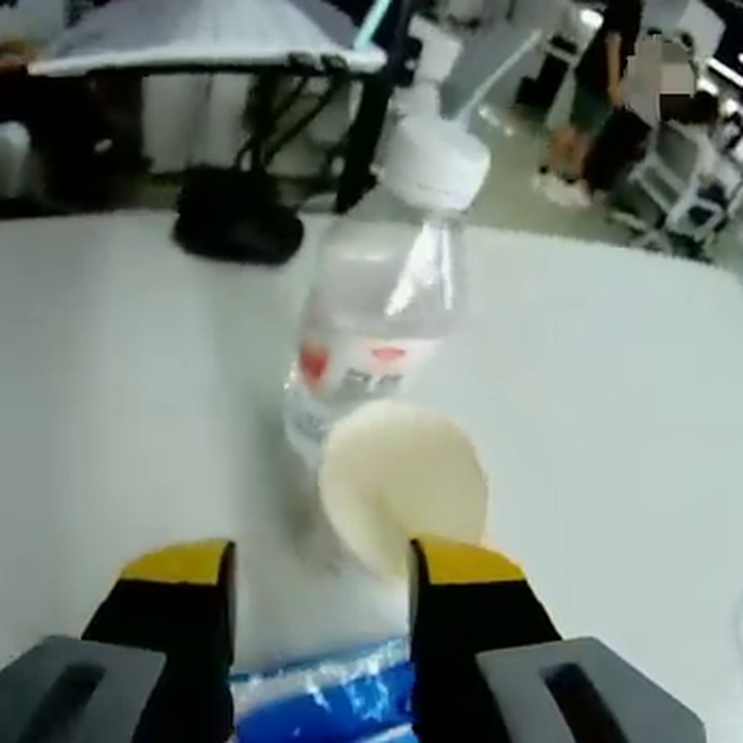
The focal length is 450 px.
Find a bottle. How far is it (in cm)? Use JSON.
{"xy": [387, 291], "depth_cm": 15.0}
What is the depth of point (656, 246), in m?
2.249
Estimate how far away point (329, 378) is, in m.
0.178
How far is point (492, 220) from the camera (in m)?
1.955
